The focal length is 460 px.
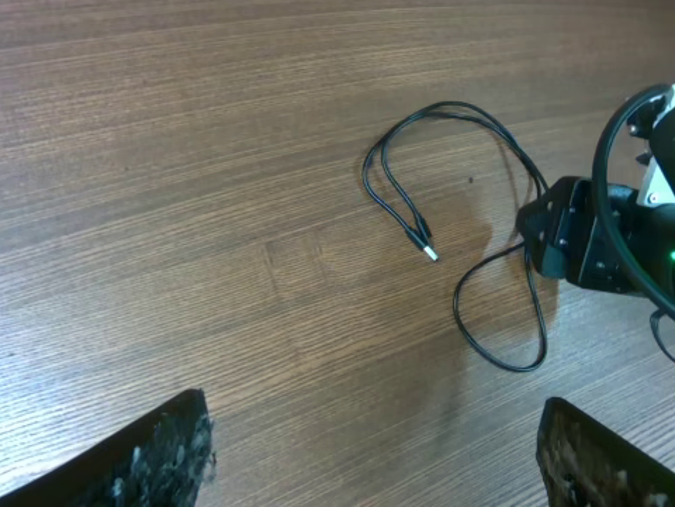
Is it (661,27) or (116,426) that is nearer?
(116,426)

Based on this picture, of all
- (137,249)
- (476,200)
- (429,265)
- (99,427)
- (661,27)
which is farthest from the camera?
(661,27)

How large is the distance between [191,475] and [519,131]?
404 millimetres

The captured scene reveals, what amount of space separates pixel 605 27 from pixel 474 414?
0.447 m

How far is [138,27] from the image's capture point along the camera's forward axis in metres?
0.355

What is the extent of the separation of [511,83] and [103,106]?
34.6cm

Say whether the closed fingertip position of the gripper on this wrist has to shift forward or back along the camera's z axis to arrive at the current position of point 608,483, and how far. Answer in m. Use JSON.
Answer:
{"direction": "back", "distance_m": 0.029}

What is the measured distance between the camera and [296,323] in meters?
0.316

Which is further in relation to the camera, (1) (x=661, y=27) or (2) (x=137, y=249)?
(1) (x=661, y=27)

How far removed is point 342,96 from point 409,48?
0.088 m

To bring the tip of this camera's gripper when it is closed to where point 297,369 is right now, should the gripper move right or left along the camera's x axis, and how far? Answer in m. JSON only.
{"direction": "left", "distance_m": 0.034}

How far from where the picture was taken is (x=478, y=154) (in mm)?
390

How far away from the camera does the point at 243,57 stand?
367 millimetres

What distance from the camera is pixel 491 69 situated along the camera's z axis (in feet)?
1.384

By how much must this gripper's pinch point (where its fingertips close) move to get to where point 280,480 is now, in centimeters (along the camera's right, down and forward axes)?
(-4.3, 10.7, 19.1)

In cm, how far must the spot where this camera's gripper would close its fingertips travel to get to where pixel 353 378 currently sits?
22.4

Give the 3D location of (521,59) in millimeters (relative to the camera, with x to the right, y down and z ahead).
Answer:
(182, -192, 435)

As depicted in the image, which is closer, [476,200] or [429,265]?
[429,265]

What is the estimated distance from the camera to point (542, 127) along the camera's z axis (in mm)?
416

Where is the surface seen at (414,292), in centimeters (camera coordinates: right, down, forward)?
(5.8, 2.9, 34.1)

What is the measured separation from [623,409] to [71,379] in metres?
0.398

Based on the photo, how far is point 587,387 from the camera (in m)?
0.347

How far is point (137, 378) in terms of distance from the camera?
28.7 centimetres

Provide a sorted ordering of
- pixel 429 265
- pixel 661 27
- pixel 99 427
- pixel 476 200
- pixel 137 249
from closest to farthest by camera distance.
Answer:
pixel 99 427
pixel 137 249
pixel 429 265
pixel 476 200
pixel 661 27

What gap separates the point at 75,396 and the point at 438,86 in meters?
0.358

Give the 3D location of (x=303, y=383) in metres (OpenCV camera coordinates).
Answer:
(-0.022, 0.086, 0.305)

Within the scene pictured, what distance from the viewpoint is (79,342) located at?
287 millimetres
